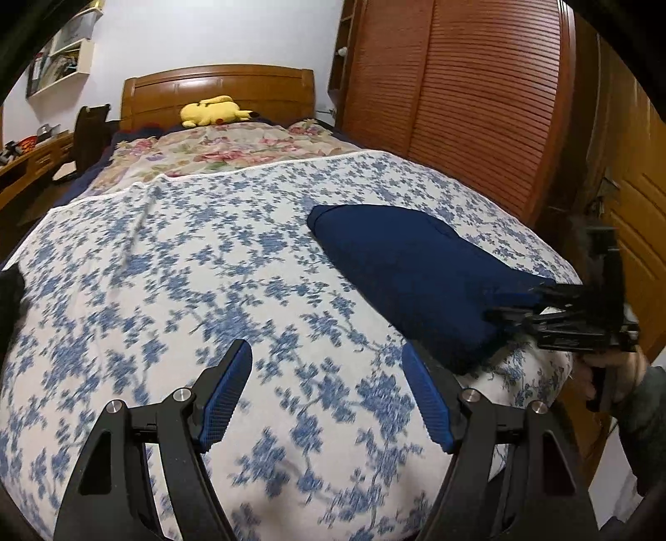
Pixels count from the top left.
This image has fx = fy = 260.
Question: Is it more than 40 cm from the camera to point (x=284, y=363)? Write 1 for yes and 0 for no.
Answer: 0

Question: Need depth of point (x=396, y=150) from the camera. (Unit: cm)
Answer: 113.7 cm.

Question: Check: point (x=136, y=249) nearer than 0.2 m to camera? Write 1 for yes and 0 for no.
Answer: 0

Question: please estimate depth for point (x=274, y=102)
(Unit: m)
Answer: 1.485 m.

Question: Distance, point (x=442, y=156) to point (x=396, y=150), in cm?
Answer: 30.0 cm.

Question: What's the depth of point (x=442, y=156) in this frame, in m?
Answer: 0.903 m.

